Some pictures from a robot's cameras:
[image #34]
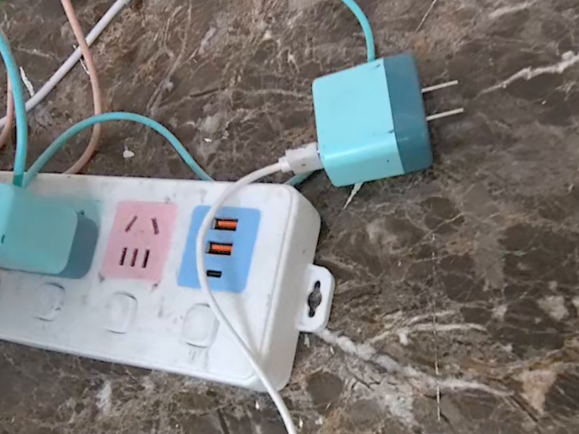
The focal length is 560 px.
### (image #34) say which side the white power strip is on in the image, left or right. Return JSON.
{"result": "left"}

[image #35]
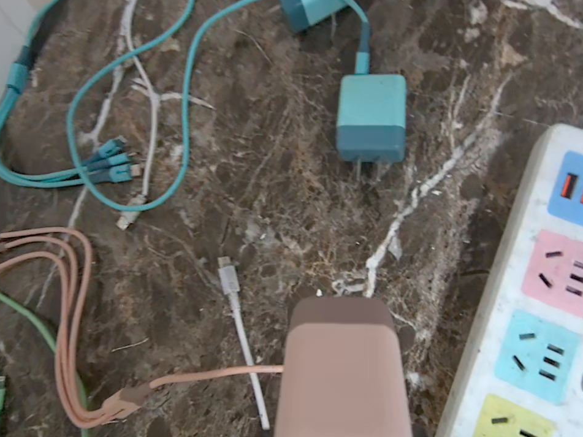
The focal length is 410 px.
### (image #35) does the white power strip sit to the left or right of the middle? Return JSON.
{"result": "right"}

